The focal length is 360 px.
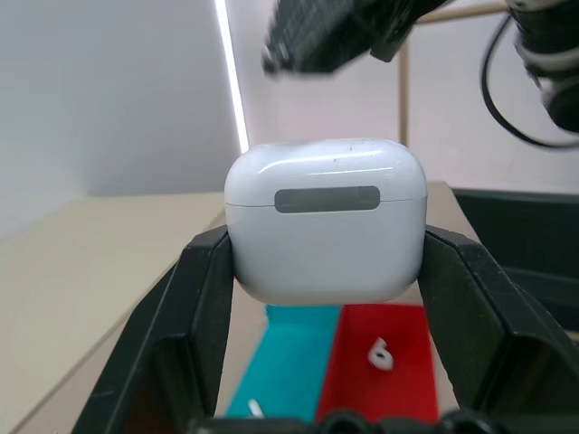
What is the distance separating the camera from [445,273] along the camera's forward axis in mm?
82

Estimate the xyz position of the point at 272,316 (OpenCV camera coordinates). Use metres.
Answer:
(-0.017, 0.095, 0.340)

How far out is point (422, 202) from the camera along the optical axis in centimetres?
8.5

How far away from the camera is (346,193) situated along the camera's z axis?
0.08 m

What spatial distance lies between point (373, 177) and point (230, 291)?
0.154 ft

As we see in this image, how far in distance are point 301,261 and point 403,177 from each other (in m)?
0.03

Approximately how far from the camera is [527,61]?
239 millimetres

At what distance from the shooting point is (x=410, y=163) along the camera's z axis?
0.276ft

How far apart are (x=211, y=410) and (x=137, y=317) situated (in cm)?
2.4

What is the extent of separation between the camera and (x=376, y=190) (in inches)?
3.28

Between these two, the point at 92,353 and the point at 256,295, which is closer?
the point at 256,295

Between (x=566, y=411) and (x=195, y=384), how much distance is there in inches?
2.45

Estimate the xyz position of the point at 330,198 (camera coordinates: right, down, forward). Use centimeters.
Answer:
(0.9, -0.5, 8.5)

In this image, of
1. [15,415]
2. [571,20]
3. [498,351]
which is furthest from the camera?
[15,415]

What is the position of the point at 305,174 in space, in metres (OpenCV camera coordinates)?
(0.003, -0.010, 0.084)

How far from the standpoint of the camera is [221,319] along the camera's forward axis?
3.22 inches

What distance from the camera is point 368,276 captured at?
3.50 inches

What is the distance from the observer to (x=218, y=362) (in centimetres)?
7.6

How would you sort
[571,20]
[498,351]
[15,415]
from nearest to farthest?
[498,351]
[571,20]
[15,415]

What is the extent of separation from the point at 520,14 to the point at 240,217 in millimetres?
237

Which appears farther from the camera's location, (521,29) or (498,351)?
(521,29)

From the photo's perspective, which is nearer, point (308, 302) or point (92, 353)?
point (308, 302)
